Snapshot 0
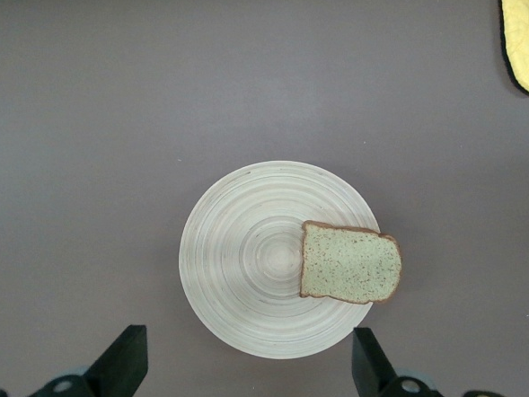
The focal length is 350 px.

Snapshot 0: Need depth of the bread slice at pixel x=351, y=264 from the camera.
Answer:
approx. 19.5 inches
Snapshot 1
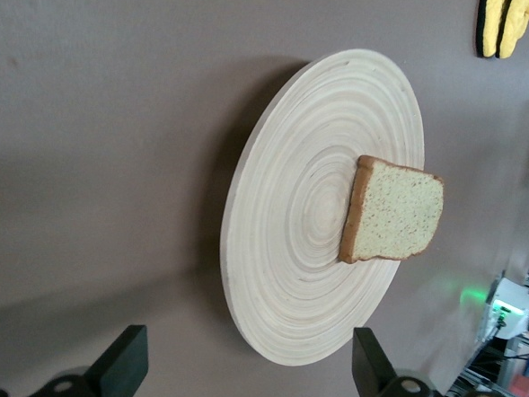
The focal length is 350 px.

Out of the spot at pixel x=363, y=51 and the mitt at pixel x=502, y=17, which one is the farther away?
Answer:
the mitt at pixel x=502, y=17
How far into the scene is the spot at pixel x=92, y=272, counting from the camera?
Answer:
approx. 8.4 inches
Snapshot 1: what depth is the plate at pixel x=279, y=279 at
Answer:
approx. 12.3 inches
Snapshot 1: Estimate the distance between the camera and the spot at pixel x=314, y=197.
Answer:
approx. 13.1 inches
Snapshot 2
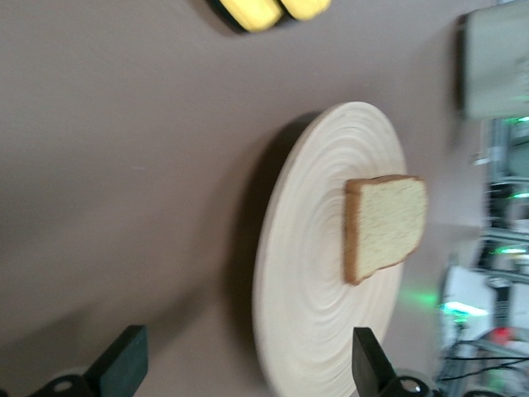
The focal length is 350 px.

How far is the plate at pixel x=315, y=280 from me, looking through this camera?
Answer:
approx. 13.0 inches
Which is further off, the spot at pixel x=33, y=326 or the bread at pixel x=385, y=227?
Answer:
the bread at pixel x=385, y=227
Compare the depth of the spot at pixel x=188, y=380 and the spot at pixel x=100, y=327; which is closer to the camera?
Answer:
the spot at pixel x=100, y=327
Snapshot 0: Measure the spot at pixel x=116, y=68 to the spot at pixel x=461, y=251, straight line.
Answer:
approx. 23.5 inches
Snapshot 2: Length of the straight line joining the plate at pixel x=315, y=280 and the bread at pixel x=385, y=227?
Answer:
approx. 4.5 inches
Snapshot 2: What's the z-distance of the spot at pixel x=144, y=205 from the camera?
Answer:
approx. 8.2 inches
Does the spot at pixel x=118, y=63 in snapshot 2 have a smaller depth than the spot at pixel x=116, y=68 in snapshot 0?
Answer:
yes
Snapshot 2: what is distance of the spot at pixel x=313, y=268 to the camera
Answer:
approx. 12.8 inches
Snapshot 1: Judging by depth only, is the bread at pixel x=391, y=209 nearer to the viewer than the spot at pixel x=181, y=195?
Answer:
no
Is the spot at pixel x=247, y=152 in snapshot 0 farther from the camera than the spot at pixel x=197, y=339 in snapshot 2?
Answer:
yes
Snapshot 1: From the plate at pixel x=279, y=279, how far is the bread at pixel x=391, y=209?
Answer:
approx. 6.3 inches
